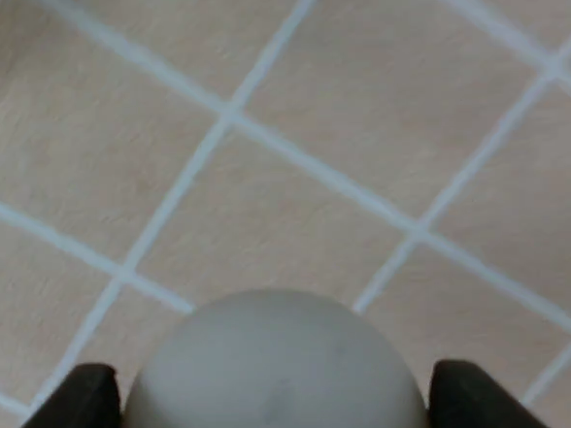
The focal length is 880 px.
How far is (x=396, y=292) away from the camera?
0.643 feet

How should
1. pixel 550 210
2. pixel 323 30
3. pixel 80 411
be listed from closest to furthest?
pixel 80 411 → pixel 323 30 → pixel 550 210

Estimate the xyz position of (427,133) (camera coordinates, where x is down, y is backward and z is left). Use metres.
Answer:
(-0.016, -0.181, -0.029)

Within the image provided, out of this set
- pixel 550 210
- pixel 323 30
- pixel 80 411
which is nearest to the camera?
pixel 80 411

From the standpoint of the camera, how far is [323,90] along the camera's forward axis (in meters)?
0.175

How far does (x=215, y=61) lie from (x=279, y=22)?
1.4 centimetres

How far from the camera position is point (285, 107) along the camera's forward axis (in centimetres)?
17.5

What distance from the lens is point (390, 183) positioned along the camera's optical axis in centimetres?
18.5

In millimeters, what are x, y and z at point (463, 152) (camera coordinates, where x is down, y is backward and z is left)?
(-13, -184, -37)

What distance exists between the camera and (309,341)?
0.110 m

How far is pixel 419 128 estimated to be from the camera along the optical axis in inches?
7.10

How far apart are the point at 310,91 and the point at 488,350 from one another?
7.6 centimetres

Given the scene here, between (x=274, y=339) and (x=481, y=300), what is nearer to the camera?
(x=274, y=339)

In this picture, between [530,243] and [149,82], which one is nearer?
[149,82]

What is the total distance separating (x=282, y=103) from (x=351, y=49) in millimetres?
17

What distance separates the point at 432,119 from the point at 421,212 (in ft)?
0.068

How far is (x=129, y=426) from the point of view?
0.356 feet

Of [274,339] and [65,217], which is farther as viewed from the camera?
[65,217]

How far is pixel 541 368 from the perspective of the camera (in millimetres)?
209

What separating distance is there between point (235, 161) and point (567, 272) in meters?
0.079

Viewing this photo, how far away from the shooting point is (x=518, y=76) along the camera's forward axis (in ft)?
0.583

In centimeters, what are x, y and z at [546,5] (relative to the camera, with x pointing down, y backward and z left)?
(-4.0, -17.2, -5.0)
